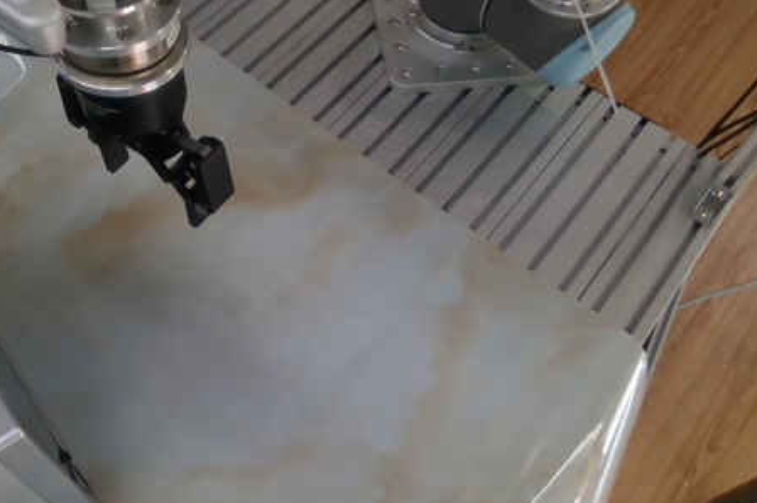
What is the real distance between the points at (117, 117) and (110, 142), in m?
0.12
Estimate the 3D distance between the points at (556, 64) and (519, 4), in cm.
7.9
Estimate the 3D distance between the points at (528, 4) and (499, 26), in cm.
6.4
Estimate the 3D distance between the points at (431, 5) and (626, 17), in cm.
24.0
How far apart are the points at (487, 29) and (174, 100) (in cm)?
53.9
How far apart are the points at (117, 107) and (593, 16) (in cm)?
56.2
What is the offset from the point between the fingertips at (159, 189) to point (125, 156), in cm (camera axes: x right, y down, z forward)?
-3.1, -3.0, 1.2
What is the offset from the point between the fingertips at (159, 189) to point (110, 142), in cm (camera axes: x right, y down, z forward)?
-3.7, -3.7, -1.6
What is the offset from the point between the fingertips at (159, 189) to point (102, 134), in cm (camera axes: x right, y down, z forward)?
-3.3, -3.7, -5.7
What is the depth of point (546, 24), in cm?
85.2
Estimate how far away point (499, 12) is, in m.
0.91
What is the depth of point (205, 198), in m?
0.57
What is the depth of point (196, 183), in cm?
56.0
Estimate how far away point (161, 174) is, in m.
0.58
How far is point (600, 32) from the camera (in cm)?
84.3
